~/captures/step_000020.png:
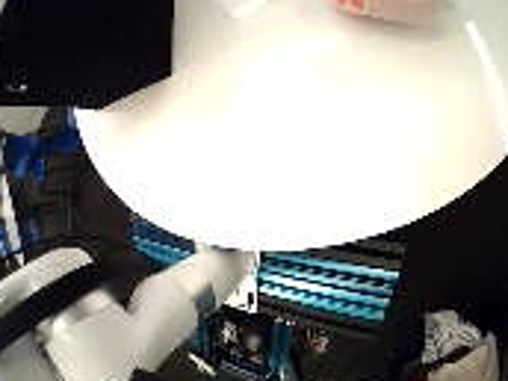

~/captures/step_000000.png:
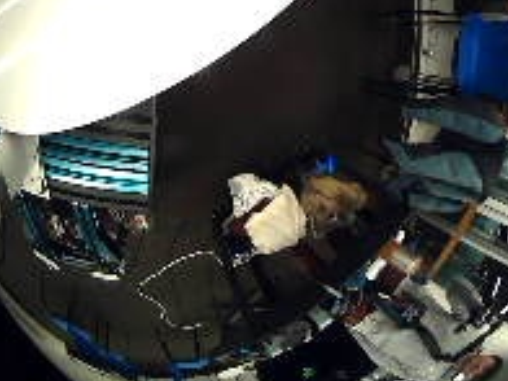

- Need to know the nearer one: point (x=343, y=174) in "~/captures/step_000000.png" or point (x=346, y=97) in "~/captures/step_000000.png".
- point (x=343, y=174) in "~/captures/step_000000.png"
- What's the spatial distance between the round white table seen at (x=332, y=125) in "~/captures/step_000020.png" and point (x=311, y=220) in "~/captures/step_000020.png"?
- 12.2 cm
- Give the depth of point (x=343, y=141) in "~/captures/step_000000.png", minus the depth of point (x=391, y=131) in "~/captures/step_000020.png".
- 117.6 cm
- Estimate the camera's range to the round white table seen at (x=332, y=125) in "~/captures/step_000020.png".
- 26.6 cm
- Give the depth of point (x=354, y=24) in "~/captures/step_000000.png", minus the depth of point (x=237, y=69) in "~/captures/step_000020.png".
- 54.2 cm
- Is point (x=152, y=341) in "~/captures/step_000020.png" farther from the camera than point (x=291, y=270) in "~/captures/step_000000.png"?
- no
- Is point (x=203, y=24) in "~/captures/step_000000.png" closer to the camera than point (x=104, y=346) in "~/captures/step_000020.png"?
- no
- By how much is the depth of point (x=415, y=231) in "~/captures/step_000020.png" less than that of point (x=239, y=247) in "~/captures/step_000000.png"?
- 41.7 cm
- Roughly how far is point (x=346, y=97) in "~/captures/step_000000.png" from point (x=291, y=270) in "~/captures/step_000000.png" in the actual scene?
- 153.5 cm
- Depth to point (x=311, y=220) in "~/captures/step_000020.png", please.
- 28.5 cm
